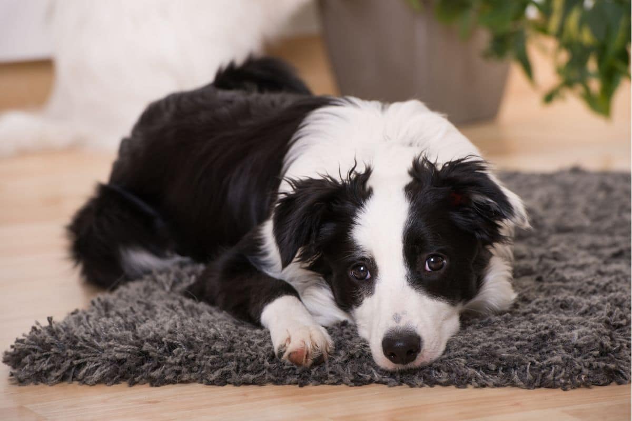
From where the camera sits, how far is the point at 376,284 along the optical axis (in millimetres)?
1724

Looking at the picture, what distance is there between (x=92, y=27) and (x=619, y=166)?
3.15 metres

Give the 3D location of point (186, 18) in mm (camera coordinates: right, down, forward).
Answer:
(-787, -1167, 4656)

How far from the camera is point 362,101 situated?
7.61ft

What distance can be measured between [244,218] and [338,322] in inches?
21.7

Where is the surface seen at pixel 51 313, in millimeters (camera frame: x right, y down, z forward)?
(-766, 299, 2223)

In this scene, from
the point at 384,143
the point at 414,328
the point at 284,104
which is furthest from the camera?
the point at 284,104

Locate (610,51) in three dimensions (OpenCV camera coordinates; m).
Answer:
(1.32, -0.71, 3.45)

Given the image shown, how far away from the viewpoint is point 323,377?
167 centimetres

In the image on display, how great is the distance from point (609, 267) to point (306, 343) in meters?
1.01

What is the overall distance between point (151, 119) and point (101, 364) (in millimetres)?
1204

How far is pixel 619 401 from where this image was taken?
1.54m

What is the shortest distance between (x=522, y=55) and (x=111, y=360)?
303 centimetres

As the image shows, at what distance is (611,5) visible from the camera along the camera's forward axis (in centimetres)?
329

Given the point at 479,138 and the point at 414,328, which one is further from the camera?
the point at 479,138

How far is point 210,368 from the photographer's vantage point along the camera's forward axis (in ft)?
5.62

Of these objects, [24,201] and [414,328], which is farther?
[24,201]

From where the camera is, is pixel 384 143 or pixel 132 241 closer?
pixel 384 143

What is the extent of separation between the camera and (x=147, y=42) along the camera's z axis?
4668mm

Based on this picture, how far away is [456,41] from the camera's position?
4.72 metres

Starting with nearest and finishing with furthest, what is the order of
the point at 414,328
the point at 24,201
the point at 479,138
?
1. the point at 414,328
2. the point at 24,201
3. the point at 479,138

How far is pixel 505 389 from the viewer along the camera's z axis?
1605 mm

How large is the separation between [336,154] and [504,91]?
3.45 metres
